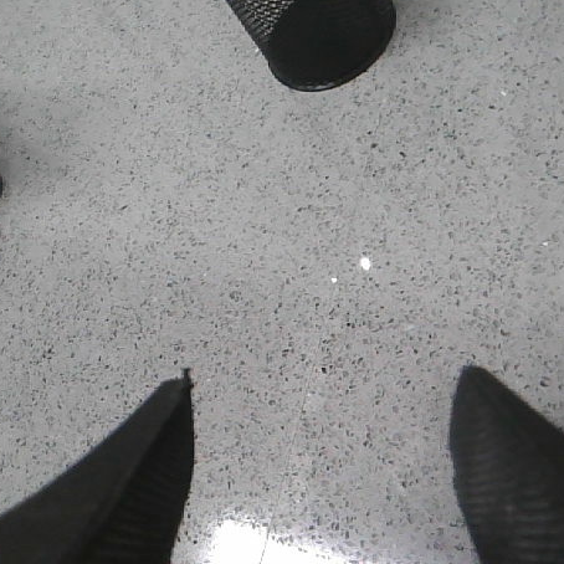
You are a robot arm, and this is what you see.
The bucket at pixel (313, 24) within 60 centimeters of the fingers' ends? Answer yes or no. Yes
